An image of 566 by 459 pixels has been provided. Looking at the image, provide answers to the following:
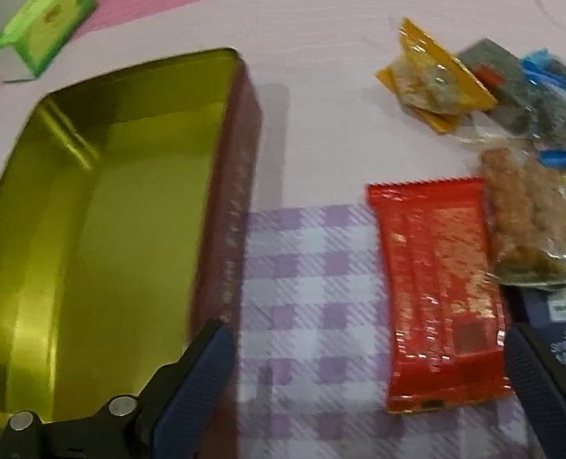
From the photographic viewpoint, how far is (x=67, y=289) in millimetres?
224

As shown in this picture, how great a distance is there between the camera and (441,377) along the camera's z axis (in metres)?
0.151

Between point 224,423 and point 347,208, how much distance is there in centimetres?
12.4

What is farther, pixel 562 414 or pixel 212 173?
pixel 212 173

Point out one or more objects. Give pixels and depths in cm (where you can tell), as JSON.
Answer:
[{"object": "open toffee tin", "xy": [234, 181], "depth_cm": 19.2}, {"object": "red packet", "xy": [437, 283], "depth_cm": 16.8}, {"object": "green box", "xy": [41, 25]}]

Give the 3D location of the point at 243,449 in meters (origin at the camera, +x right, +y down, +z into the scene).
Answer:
(-0.023, 0.101, 0.163)

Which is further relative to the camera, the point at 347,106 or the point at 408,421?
the point at 347,106

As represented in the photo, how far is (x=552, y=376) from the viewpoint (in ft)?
0.221

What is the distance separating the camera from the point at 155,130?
0.858 ft

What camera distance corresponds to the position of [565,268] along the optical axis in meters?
0.144

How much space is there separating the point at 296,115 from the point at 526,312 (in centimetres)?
17.5

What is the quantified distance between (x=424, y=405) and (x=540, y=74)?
195 millimetres

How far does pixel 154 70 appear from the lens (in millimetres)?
217

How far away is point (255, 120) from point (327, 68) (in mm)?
69

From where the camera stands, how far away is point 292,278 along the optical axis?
0.634ft

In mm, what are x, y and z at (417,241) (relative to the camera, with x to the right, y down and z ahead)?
(64, 6, 179)

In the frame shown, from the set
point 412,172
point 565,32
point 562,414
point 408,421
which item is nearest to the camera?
point 562,414

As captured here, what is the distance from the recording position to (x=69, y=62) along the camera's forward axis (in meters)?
0.355
